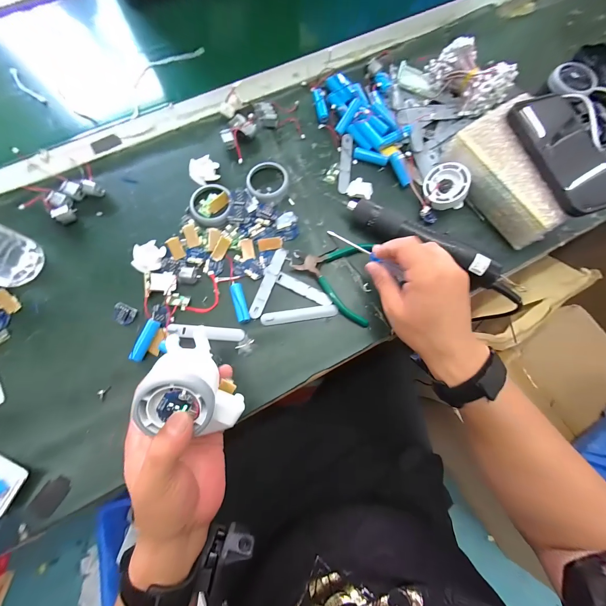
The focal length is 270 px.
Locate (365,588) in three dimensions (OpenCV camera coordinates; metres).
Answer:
(0.062, 0.284, 0.272)

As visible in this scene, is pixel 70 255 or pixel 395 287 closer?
pixel 395 287

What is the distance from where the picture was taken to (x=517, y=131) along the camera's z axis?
344mm

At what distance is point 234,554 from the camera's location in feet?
0.780

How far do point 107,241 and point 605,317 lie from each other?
1.342m

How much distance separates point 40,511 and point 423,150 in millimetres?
636

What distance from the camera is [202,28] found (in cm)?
58.9

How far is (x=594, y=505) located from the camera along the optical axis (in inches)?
9.79

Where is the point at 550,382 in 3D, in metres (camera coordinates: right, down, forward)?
(0.604, 0.194, 0.667)

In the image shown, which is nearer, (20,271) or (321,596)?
(321,596)

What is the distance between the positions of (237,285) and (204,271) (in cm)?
5.0

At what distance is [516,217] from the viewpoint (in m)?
0.344

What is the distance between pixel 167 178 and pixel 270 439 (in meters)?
0.433

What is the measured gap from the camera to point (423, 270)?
0.858 ft

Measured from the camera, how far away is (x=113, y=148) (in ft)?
1.268

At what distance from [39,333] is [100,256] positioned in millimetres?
114

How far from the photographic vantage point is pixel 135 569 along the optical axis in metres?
0.215

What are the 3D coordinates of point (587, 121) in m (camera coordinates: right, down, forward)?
(0.376, -0.240, 0.361)

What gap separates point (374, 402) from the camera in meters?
0.455

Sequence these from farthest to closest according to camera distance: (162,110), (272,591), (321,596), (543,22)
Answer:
(543,22)
(162,110)
(272,591)
(321,596)

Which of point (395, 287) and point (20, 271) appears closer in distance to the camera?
point (395, 287)

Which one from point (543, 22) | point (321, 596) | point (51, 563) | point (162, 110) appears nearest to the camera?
point (321, 596)

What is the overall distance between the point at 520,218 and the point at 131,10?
2.518ft
